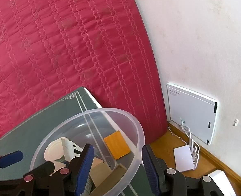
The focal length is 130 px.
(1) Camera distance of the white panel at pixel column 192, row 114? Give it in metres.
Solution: 0.715 metres or so.
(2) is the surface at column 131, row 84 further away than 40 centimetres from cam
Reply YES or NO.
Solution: YES
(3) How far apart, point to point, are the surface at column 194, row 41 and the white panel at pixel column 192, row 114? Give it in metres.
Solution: Estimated: 0.453 metres.
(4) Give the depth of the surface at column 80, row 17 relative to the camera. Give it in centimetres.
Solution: Approximately 55.6 centimetres.
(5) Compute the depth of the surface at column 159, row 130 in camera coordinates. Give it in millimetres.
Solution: About 1028 millimetres from the camera.
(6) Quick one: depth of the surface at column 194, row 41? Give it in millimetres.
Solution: I'd estimate 499 millimetres.
